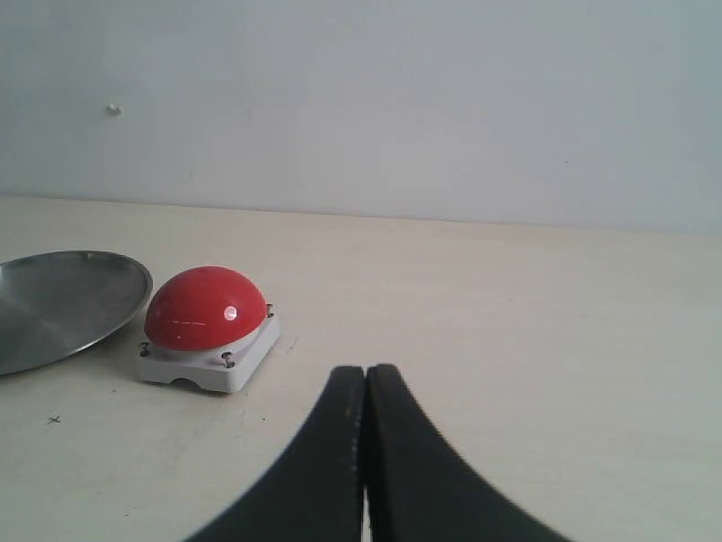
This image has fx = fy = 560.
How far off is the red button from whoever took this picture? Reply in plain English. The red button has a depth from the camera of 0.407 m.
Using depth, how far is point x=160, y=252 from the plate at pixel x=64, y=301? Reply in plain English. Going straight from point x=160, y=252 to the plate at pixel x=64, y=301 covers 0.119 m.
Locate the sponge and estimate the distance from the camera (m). I can't tell, because I don't see any sponge.
